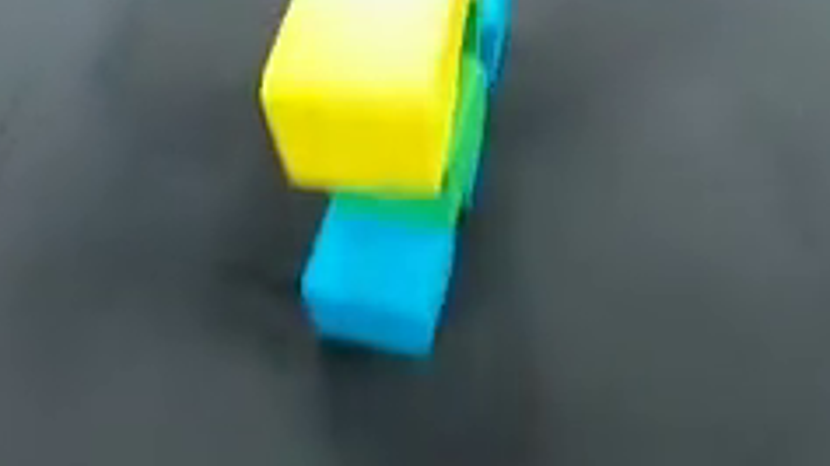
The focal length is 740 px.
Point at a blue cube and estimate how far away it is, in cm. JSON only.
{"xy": [376, 282], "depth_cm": 17.0}
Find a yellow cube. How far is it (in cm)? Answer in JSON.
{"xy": [358, 71], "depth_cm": 12.1}
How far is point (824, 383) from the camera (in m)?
0.192
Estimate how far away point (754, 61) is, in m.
0.242
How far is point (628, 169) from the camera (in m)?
0.221
